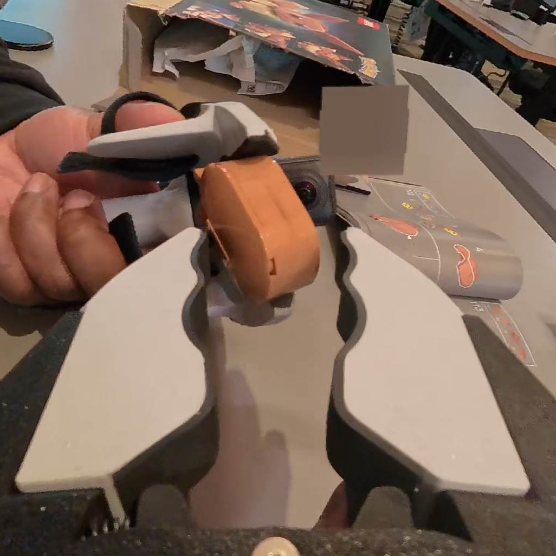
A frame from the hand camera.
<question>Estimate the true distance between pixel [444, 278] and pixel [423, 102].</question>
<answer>44.0 centimetres.</answer>
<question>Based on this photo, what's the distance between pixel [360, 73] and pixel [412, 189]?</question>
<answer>12.4 centimetres.</answer>
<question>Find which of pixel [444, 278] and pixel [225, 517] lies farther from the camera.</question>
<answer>Pixel [444, 278].</answer>
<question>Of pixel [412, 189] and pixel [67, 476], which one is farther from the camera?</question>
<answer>Pixel [412, 189].</answer>
